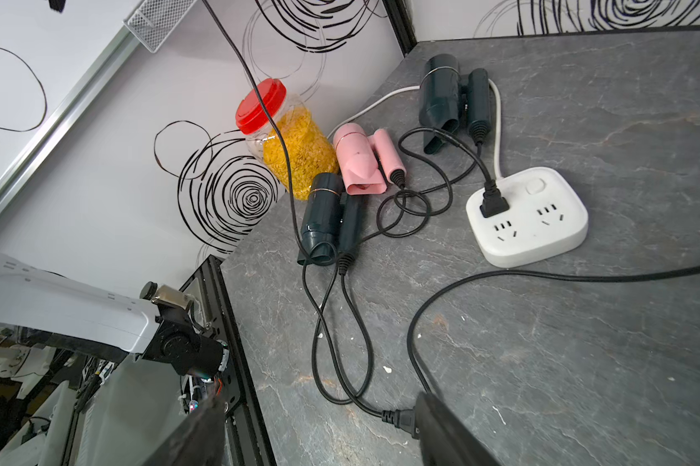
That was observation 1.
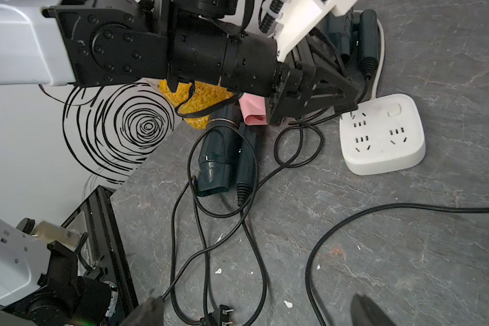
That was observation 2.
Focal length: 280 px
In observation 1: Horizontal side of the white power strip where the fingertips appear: left
